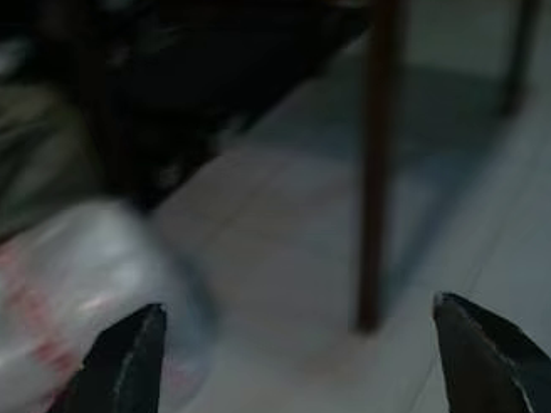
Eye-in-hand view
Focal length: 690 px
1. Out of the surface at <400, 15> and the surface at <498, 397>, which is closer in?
surface at <498, 397>
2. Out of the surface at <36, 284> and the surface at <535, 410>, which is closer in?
surface at <535, 410>
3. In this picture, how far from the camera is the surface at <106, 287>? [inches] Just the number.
39.2
